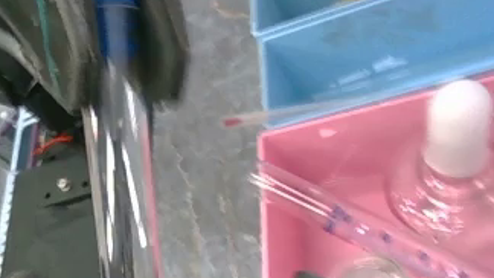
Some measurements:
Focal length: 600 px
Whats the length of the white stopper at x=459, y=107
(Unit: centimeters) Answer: 4.6 cm
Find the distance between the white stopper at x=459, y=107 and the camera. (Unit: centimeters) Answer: 25.8 cm
